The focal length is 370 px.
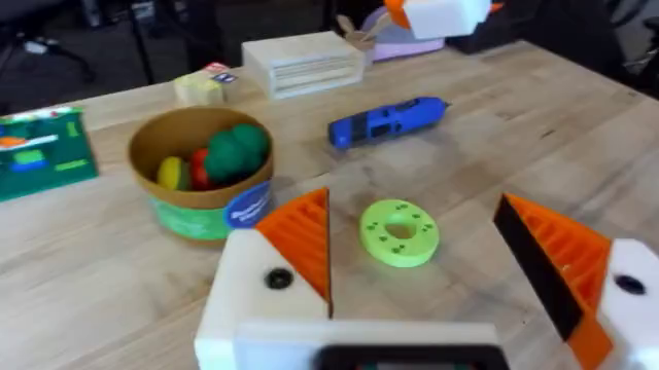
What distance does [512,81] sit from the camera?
0.76 meters

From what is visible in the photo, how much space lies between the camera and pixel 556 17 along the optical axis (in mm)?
1546

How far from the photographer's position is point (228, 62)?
240.3 centimetres

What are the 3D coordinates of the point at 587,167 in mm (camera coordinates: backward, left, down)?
(-575, -400, -34)

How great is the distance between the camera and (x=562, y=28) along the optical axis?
5.144 feet

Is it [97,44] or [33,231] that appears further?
[97,44]

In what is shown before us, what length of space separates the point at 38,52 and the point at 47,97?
1.688 feet

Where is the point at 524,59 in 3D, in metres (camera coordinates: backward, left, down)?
(-0.846, -0.447, -0.294)

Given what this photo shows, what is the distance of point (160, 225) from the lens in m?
0.42

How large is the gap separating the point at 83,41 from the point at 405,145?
9.048 ft

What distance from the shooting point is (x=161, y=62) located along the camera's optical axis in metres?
2.43

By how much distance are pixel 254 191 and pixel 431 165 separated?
0.29 metres

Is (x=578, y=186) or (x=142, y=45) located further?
(x=142, y=45)

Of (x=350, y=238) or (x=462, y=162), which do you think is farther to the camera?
(x=462, y=162)

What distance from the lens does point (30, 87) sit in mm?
2054

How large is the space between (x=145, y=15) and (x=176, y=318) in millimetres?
3112

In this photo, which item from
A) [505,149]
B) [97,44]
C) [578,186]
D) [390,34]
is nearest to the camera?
[578,186]

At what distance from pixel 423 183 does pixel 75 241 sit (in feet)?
1.36

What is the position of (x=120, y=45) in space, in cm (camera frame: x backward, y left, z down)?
(-250.4, 137.3, -95.8)

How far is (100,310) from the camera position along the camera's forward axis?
343 mm

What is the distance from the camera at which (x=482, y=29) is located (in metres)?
0.80

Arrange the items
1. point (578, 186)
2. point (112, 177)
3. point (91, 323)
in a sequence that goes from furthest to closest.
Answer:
point (578, 186) → point (112, 177) → point (91, 323)

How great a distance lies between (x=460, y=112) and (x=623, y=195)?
0.870ft
